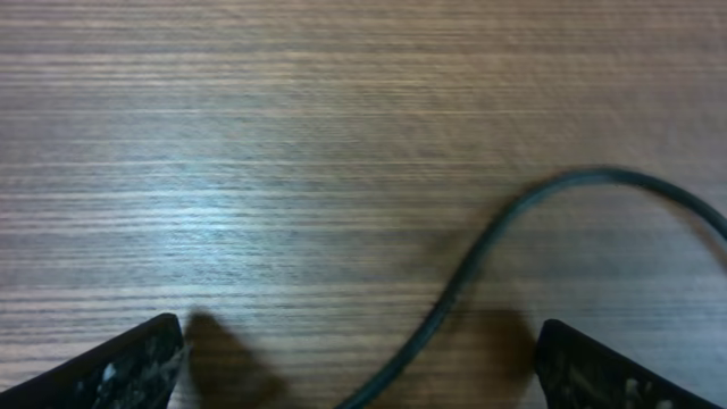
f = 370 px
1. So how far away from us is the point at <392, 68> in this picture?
11.7 centimetres
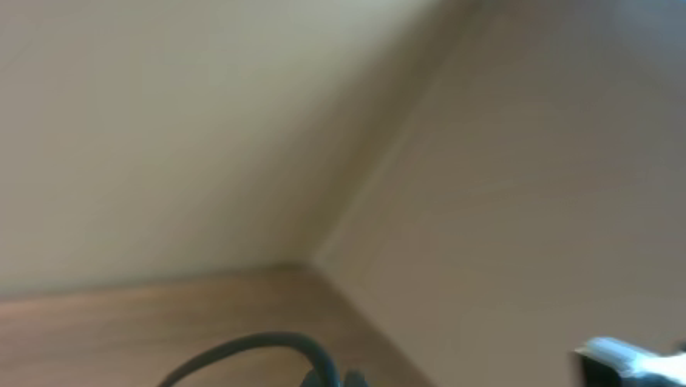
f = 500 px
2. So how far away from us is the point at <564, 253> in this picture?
86.9 centimetres
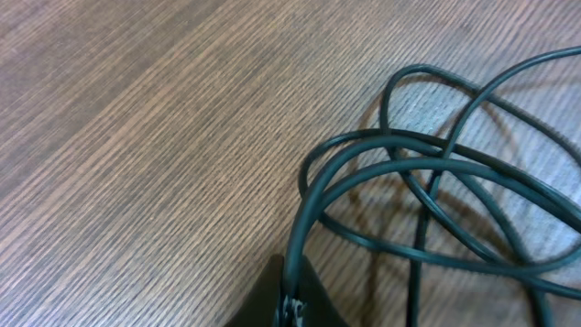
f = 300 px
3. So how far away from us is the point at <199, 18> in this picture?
14.4 centimetres
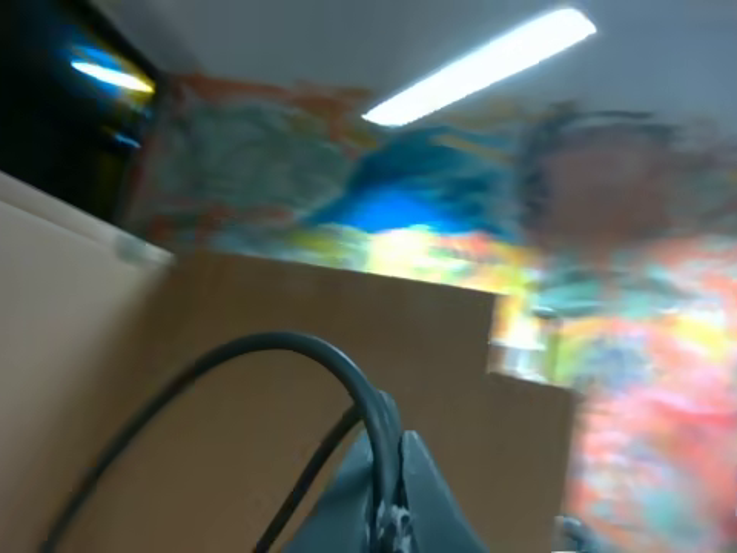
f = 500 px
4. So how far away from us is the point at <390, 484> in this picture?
7.1 centimetres
